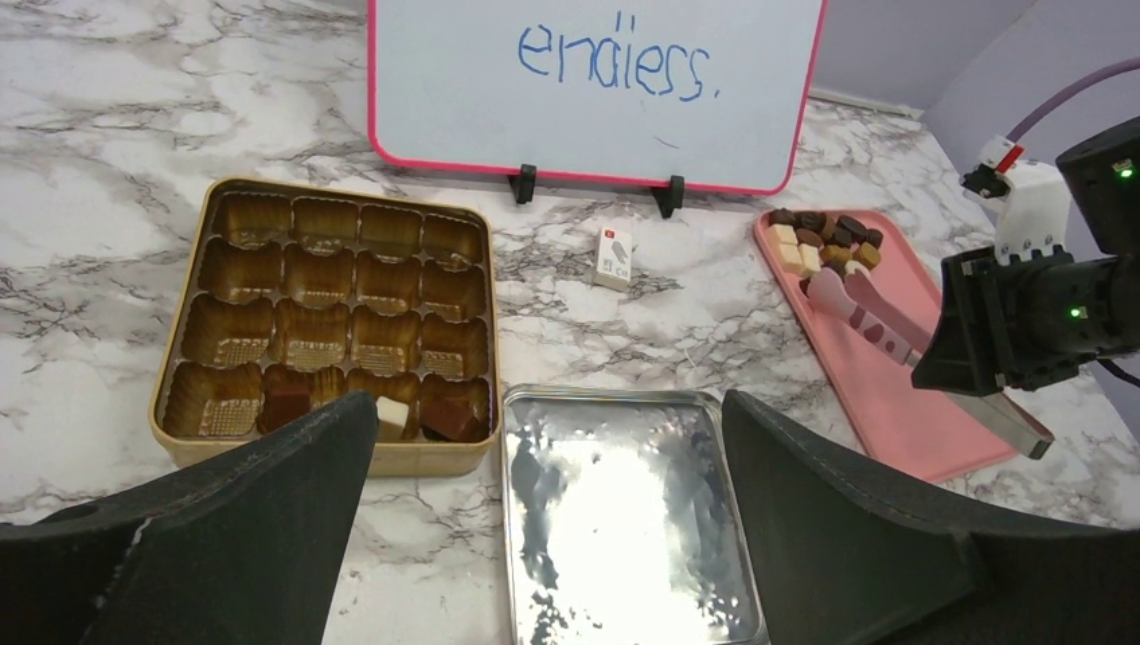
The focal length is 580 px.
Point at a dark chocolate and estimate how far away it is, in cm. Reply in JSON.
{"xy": [287, 397], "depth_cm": 32.9}
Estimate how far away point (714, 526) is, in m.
0.422
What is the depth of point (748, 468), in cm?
12.7
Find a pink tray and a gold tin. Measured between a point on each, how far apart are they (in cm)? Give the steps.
Pink tray: at (916, 430), depth ~ 54.5 cm
Gold tin: at (338, 301), depth ~ 36.4 cm
Difference across the image ~ 48.3 cm
Depth difference = 54.5 - 36.4 = 18.1 cm
Straight-line distance = sqrt(difference across the image**2 + depth difference**2) = sqrt(48.3**2 + 18.1**2) = 51.6 cm
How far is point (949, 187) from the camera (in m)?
0.822
